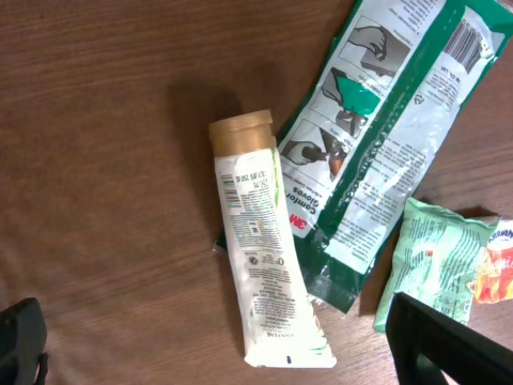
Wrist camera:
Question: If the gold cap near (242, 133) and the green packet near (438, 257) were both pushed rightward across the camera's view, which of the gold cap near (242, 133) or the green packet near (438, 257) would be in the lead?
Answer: the green packet

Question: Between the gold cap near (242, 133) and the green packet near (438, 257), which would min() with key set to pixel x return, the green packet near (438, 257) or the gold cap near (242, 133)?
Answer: the gold cap

